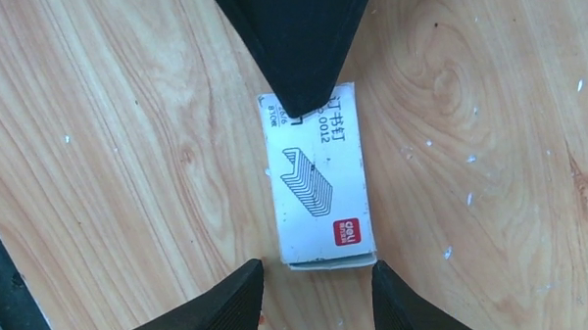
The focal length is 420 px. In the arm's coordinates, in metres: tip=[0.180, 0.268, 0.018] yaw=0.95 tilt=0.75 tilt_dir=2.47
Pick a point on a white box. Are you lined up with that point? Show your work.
White box: pixel (312, 143)
Going straight down, the gripper lands at: (316, 270)
Error right in the image ≈ -0.001 m
Error up in the image ≈ 0.043 m
Image right, in the arm's axes = (cos(yaw), sin(yaw)) = (cos(0.95), sin(0.95)) = (0.582, 0.813)
Image up, in the arm's axes = (-sin(yaw), cos(yaw)) = (-0.813, 0.582)
Move = error right × image right + error up × image up = -0.001 × (0.582, 0.813) + 0.043 × (-0.813, 0.582) = (-0.036, 0.024) m
Goal = tip + move = (0.180, 0.268) + (-0.036, 0.024) = (0.144, 0.292) m
Distance to move = √((-0.036)² + 0.024²) = 0.043 m
Lined up (within 0.02 m)? 0.043 ≥ 0.02, so no
